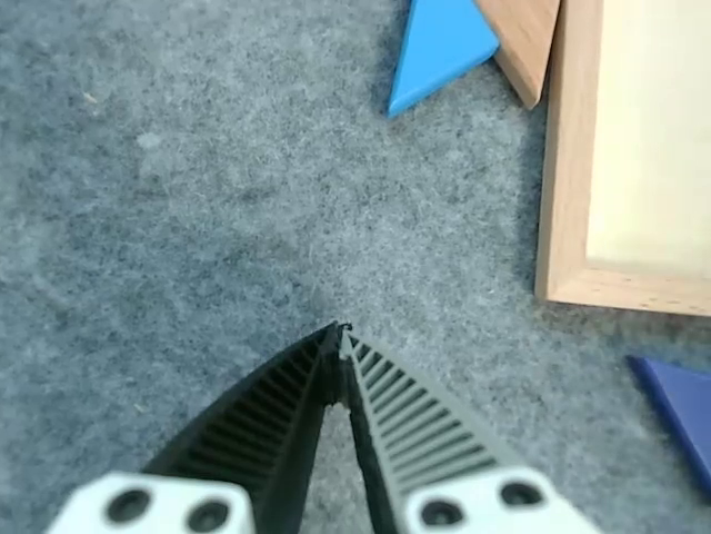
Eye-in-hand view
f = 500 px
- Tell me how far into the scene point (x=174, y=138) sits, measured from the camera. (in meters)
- 0.135 m
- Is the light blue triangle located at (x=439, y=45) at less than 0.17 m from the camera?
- yes
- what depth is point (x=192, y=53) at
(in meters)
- 0.136 m
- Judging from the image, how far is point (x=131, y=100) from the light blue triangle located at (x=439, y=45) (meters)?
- 0.083 m
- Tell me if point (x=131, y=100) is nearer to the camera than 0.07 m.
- no
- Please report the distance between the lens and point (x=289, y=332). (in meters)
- 0.134 m
